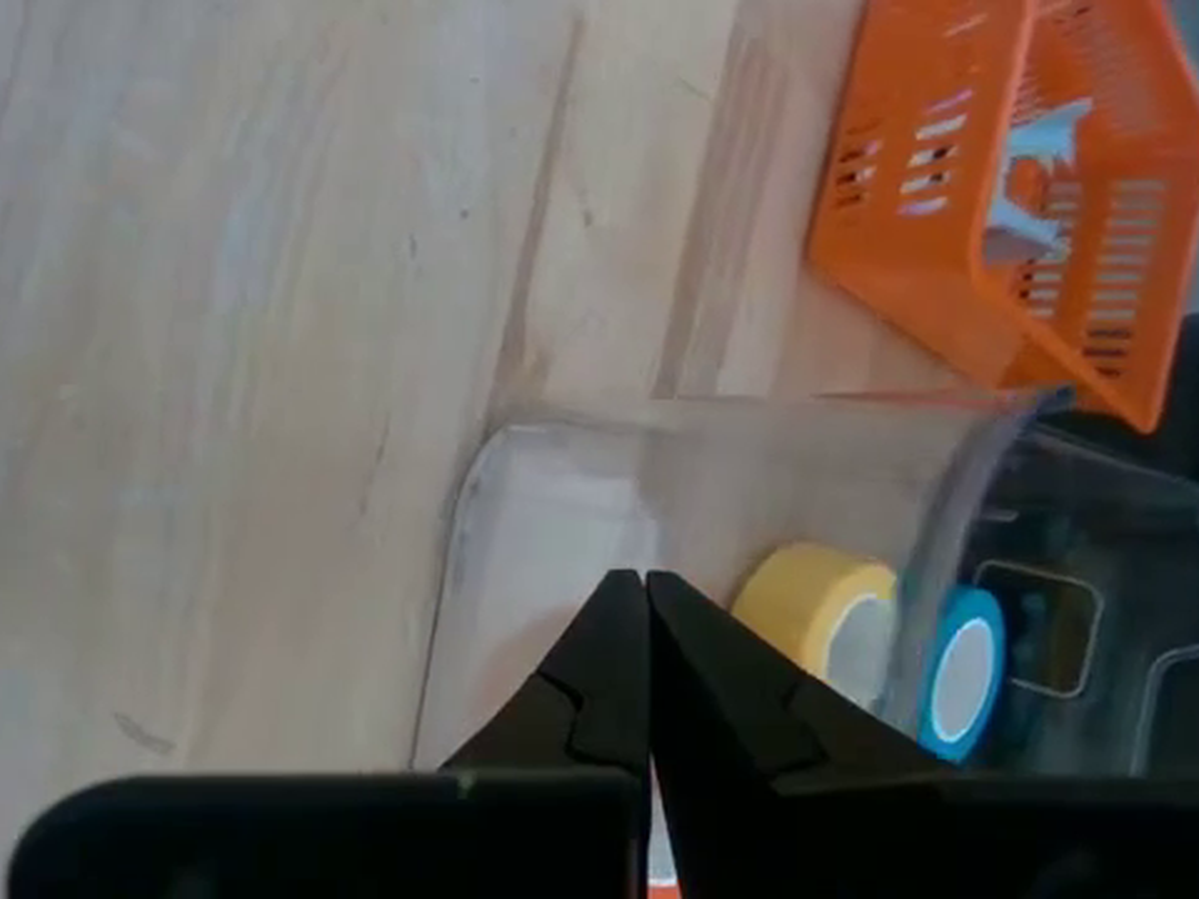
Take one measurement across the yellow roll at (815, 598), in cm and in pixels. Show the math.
Physical size ≈ 4.6 cm
Opposite edges: (763, 564), (891, 648)
Apparent size = √((891 - 763)² + (648 - 564)²) = 153 px
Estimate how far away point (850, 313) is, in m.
0.256
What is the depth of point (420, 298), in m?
0.162
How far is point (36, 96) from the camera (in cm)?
11.8
